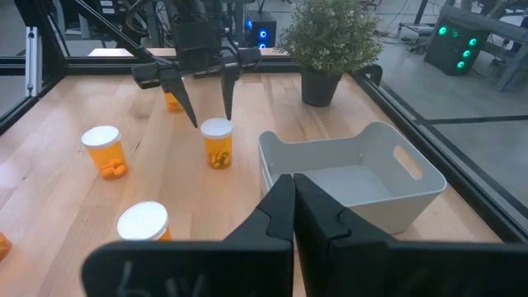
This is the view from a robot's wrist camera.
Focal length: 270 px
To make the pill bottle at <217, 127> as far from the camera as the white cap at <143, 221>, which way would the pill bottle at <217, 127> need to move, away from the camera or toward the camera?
toward the camera
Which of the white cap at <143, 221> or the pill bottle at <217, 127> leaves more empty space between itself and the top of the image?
the white cap
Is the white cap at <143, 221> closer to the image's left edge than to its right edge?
yes
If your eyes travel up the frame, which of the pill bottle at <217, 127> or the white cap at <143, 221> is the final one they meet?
the pill bottle
